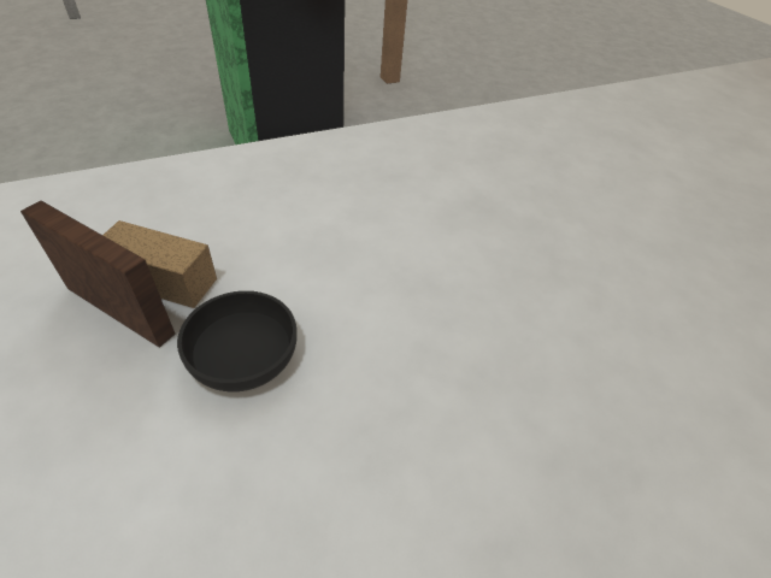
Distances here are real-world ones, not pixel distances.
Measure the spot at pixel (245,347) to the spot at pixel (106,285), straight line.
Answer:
Approx. 109 millimetres.
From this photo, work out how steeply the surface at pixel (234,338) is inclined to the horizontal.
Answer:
Approx. 0°.
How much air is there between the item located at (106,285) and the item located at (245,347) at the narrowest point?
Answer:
Approx. 13 millimetres.
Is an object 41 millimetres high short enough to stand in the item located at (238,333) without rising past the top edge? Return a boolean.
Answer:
False
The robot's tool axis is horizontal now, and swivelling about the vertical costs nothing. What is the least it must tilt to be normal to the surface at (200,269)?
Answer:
Approx. 0°.
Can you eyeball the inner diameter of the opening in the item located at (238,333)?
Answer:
Approx. 82 millimetres.
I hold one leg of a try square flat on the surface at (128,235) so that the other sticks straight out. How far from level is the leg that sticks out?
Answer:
Approx. 90°.
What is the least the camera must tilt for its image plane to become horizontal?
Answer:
Approx. 43°.
